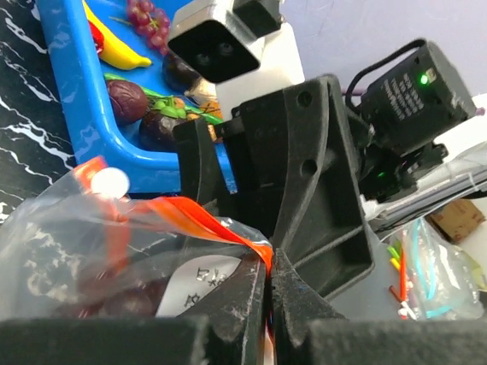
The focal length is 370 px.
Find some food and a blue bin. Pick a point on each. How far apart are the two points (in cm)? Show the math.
Food: pixel (129, 100), depth ≈ 44.3 cm
Blue bin: pixel (107, 140), depth ≈ 31.5 cm
Offset in the image plane ≈ 7.8 cm
Depth offset = 44.3 − 31.5 = 12.8 cm
Distance = √(offset in the image plane² + depth offset²) = √(7.8² + 12.8²) = 15.0 cm
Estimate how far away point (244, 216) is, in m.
0.222
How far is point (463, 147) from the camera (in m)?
0.347
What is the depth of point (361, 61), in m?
0.701
